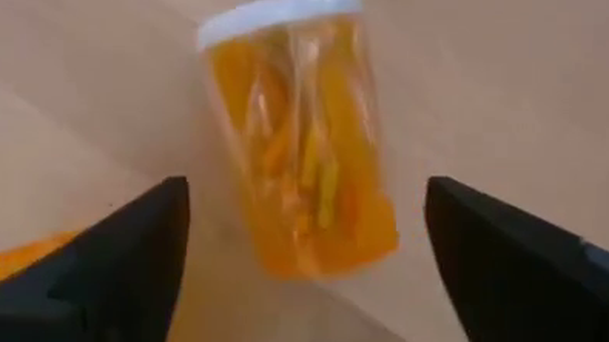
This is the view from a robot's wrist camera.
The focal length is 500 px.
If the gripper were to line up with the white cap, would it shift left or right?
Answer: Left.
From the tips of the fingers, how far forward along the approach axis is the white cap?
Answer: Approximately 3.1 cm.
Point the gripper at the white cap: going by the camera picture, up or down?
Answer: Up.
